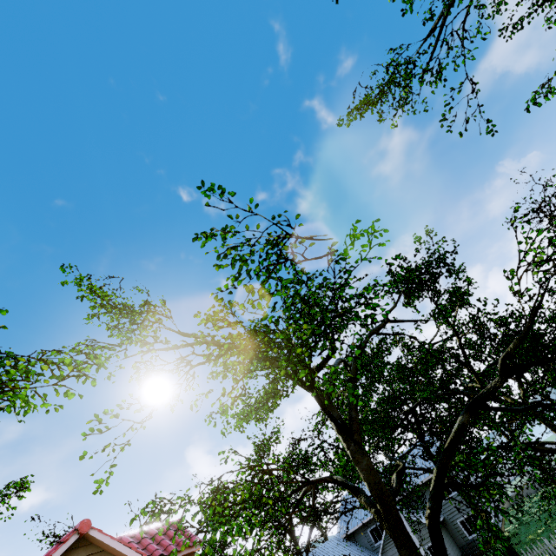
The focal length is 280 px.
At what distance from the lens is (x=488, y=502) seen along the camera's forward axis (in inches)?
244

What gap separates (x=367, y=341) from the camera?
8.95 meters

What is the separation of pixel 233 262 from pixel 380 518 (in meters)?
6.14

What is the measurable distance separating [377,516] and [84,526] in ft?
26.9

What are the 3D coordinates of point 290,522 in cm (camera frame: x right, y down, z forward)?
(107, 2070, 2353)

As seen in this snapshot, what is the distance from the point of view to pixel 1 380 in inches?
282

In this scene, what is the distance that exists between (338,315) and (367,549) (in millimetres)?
38267

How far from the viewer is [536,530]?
73.0ft

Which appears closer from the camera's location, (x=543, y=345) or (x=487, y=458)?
(x=487, y=458)

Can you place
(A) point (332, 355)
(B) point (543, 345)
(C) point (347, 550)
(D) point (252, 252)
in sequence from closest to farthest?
(D) point (252, 252) → (A) point (332, 355) → (B) point (543, 345) → (C) point (347, 550)

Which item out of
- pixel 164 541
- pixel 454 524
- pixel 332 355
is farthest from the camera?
pixel 454 524

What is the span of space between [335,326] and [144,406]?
195 inches

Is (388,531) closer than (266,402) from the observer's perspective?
Yes

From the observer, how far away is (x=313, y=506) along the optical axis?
868 centimetres

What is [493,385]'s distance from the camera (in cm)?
533

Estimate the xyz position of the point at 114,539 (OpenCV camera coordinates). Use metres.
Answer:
(-4.86, 7.77, 8.25)

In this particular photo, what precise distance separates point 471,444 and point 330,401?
7832mm

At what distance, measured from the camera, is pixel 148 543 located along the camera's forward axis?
9.59 meters

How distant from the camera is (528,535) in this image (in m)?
22.2

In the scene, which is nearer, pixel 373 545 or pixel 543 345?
pixel 543 345

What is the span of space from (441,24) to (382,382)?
2430 centimetres

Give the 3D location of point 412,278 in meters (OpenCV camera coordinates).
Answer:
(5.39, 0.02, 11.17)

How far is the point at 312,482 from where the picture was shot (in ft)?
23.6
